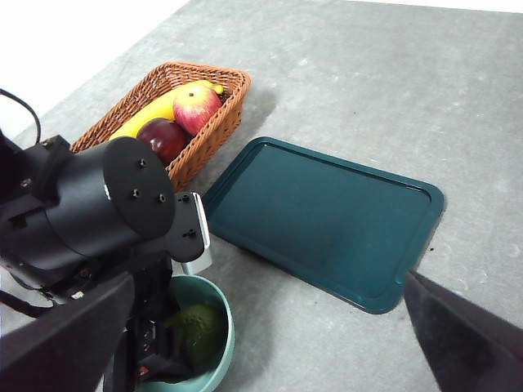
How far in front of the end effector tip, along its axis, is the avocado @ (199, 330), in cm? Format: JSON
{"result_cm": 15.3}

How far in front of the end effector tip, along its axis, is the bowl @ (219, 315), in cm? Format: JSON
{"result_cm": 17.4}

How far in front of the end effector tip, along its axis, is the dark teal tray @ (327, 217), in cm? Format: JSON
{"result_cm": 27.9}

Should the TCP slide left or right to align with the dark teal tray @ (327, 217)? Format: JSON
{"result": "right"}

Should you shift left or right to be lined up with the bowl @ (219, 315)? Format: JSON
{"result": "left"}

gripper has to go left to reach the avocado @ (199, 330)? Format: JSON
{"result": true}

